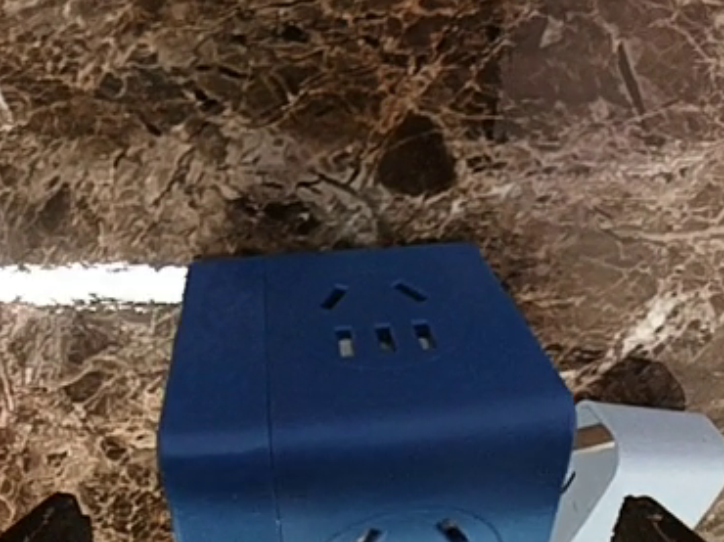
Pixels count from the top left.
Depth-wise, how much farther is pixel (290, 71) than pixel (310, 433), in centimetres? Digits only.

2.9

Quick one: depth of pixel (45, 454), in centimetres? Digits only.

15.4

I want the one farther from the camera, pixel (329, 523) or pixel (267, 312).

pixel (267, 312)

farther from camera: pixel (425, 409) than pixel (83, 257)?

Nope

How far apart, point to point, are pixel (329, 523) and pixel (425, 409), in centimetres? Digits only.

2.1

